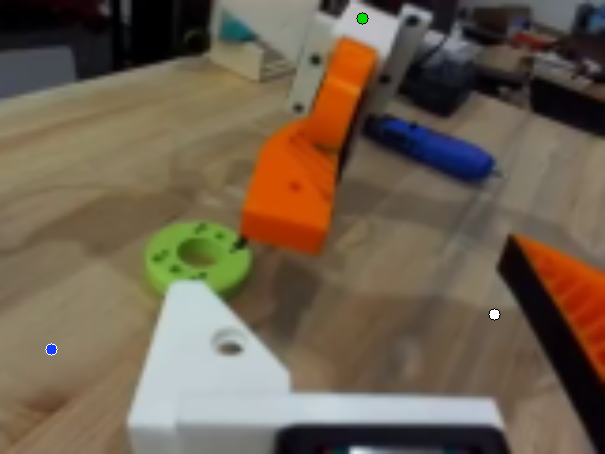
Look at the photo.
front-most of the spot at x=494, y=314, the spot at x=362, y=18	the spot at x=362, y=18
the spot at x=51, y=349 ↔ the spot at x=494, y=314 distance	364 mm
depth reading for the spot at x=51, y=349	306 mm
